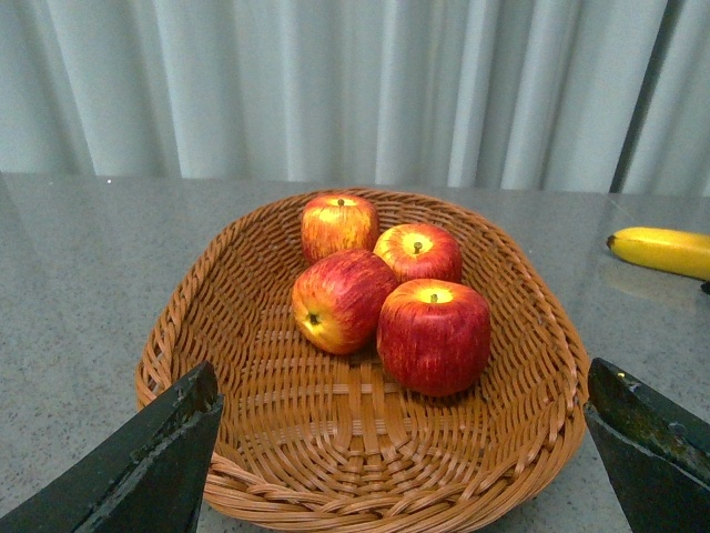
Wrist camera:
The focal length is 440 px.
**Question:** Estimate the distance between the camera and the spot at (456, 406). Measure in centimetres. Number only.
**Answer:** 27.2

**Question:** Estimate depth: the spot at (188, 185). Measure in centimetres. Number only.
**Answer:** 66.3

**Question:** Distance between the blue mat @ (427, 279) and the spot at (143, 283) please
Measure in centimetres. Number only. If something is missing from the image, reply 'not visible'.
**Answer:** not visible

